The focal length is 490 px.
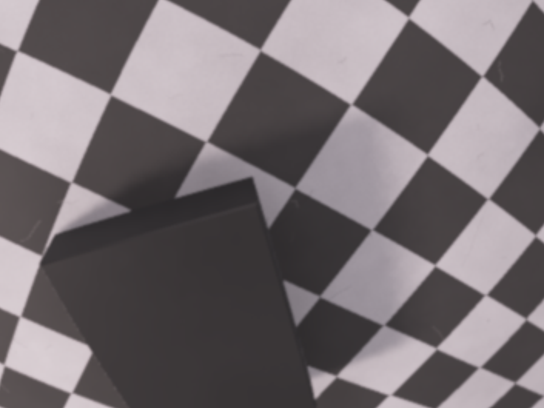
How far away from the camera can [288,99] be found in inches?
6.11

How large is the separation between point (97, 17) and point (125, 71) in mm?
20

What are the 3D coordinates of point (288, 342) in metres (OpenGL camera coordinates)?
(0.007, -0.051, -0.173)

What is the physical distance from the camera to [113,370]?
0.563 feet

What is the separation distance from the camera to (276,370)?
179 millimetres

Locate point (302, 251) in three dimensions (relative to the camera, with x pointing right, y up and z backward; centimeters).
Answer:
(1.2, -1.8, -18.2)

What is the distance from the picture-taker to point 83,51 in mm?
140

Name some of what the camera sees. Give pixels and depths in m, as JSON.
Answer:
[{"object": "box", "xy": [187, 310], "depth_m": 0.162}]

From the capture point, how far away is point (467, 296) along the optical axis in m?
0.202

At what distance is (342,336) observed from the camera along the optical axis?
0.203 metres

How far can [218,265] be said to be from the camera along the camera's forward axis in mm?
155

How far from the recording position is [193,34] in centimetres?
14.2
